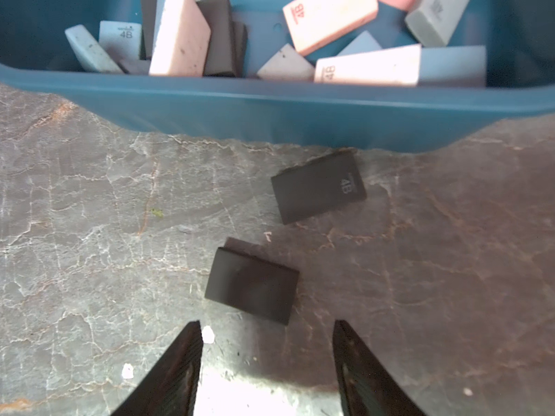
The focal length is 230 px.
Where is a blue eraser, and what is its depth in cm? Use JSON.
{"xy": [454, 65], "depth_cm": 11.5}
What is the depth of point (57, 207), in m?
0.149
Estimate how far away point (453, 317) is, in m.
0.112
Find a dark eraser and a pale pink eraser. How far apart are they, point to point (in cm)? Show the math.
Dark eraser: pixel (313, 188), depth ≈ 12.0 cm
Pale pink eraser: pixel (387, 67), depth ≈ 10.2 cm
Offset across the image ≈ 5.6 cm
Depth offset = 12.0 − 10.2 = 1.8 cm
Distance = √(offset across the image² + depth offset²) = √(5.6² + 1.8²) = 5.9 cm
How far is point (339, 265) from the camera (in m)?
0.121
